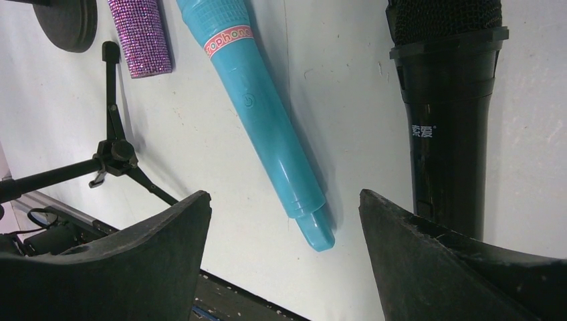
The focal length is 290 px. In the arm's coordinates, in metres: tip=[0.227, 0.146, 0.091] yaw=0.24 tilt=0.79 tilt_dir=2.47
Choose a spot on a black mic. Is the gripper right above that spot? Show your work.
Black mic: at (449, 33)
Going straight down, the gripper lands at: (341, 158)
Gap right in the picture ≈ 0.063 m
Gap up in the picture ≈ 0.076 m
Picture right, in the arm's axes = (cos(yaw), sin(yaw)) = (cos(0.24), sin(0.24)) = (0.971, 0.238)
Picture up, in the arm's axes = (-sin(yaw), cos(yaw)) = (-0.238, 0.971)
Move = gap right * picture right + gap up * picture up = 0.063 * (0.971, 0.238) + 0.076 * (-0.238, 0.971) = (0.043, 0.089) m
Goal = tip + move = (0.227, 0.146) + (0.043, 0.089) = (0.270, 0.235) m
Distance to move = sqrt(0.043^2 + 0.089^2) = 0.099 m
Lined up (within 0.02 m)? 0.099 >= 0.02, so no
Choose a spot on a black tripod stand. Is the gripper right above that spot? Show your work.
Black tripod stand: at (115, 160)
Going straight down, the gripper lands at: (341, 158)
Gap right in the picture ≈ -0.241 m
Gap up in the picture ≈ -0.029 m
Picture right, in the arm's axes = (cos(yaw), sin(yaw)) = (cos(0.24), sin(0.24)) = (0.971, 0.238)
Picture up, in the arm's axes = (-sin(yaw), cos(yaw)) = (-0.238, 0.971)
Move = gap right * picture right + gap up * picture up = -0.241 * (0.971, 0.238) + (-0.029) * (-0.238, 0.971) = (-0.227, -0.086) m
Goal = tip + move = (0.227, 0.146) + (-0.227, -0.086) = (0.000, 0.060) m
Distance to move = sqrt((-0.227)^2 + (-0.086)^2) = 0.243 m
Lined up (within 0.02 m)? 0.243 >= 0.02, so no
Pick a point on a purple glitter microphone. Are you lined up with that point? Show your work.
Purple glitter microphone: at (136, 17)
Going straight down, the gripper lands at: (341, 158)
Gap right in the picture ≈ -0.174 m
Gap up in the picture ≈ 0.108 m
Picture right, in the arm's axes = (cos(yaw), sin(yaw)) = (cos(0.24), sin(0.24)) = (0.971, 0.238)
Picture up, in the arm's axes = (-sin(yaw), cos(yaw)) = (-0.238, 0.971)
Move = gap right * picture right + gap up * picture up = -0.174 * (0.971, 0.238) + 0.108 * (-0.238, 0.971) = (-0.195, 0.063) m
Goal = tip + move = (0.227, 0.146) + (-0.195, 0.063) = (0.032, 0.209) m
Distance to move = sqrt((-0.195)^2 + 0.063^2) = 0.205 m
Lined up (within 0.02 m)? 0.205 >= 0.02, so no
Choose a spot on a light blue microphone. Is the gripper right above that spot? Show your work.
Light blue microphone: at (215, 18)
Going straight down, the gripper lands at: (341, 158)
Gap right in the picture ≈ -0.075 m
Gap up in the picture ≈ 0.096 m
Picture right, in the arm's axes = (cos(yaw), sin(yaw)) = (cos(0.24), sin(0.24)) = (0.971, 0.238)
Picture up, in the arm's axes = (-sin(yaw), cos(yaw)) = (-0.238, 0.971)
Move = gap right * picture right + gap up * picture up = -0.075 * (0.971, 0.238) + 0.096 * (-0.238, 0.971) = (-0.096, 0.075) m
Goal = tip + move = (0.227, 0.146) + (-0.096, 0.075) = (0.131, 0.221) m
Distance to move = sqrt((-0.096)^2 + 0.075^2) = 0.122 m
Lined up (within 0.02 m)? 0.122 >= 0.02, so no
